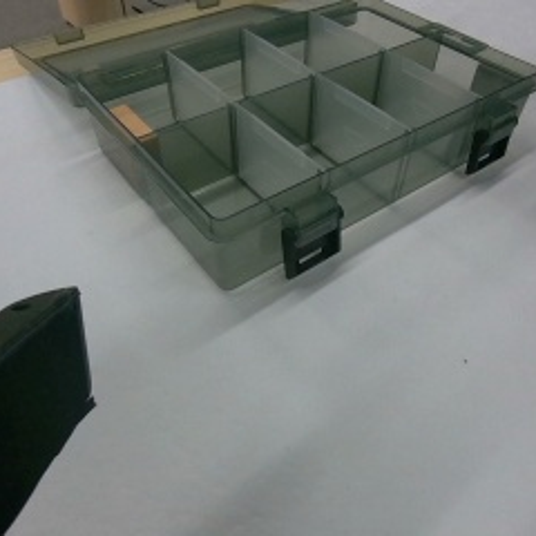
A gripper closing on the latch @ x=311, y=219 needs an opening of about 0.025 m.
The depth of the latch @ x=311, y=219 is 0.185 m.
